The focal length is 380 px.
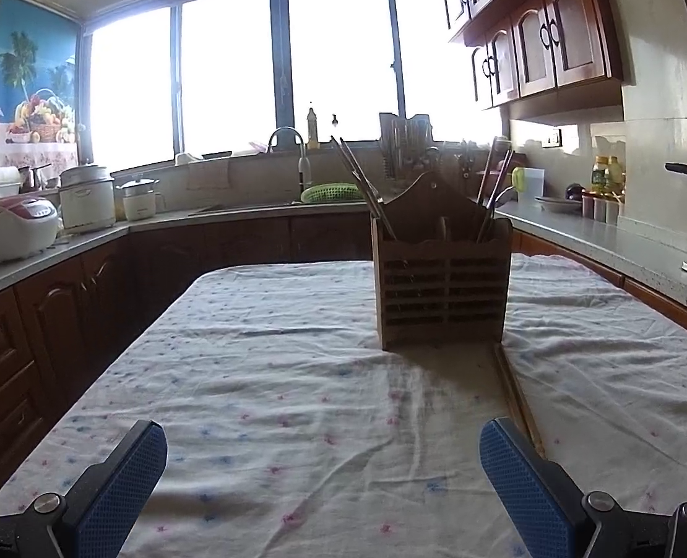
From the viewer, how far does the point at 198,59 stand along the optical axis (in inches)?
75.01

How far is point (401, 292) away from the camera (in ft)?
1.275

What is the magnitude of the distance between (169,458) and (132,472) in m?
0.195

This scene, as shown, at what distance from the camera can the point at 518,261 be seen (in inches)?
28.20

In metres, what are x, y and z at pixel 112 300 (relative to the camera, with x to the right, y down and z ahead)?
(-0.893, 0.070, 1.286)

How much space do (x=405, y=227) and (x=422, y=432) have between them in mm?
232

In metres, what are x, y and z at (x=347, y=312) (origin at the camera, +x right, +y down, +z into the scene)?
(0.005, 0.045, 0.505)

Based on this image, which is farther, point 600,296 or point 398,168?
point 398,168

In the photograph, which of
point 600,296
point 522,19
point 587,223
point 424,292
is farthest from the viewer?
point 522,19

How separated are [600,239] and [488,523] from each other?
0.798 m

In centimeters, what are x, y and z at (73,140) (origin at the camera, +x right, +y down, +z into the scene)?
(-166.4, -92.0, 183.2)

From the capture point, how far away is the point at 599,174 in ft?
3.842

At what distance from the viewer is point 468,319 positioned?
39.6 cm

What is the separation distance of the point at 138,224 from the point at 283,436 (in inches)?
57.49

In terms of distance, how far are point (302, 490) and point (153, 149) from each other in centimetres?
233.5

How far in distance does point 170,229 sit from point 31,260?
0.616 meters

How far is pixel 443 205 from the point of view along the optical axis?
422 mm

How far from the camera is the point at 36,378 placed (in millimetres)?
810

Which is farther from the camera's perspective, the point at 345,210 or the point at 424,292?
the point at 345,210

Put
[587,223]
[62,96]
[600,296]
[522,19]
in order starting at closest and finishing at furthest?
[600,296] → [587,223] → [522,19] → [62,96]

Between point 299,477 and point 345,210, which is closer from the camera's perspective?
point 299,477

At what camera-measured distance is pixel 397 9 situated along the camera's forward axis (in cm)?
184.7

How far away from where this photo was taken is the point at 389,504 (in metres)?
0.198
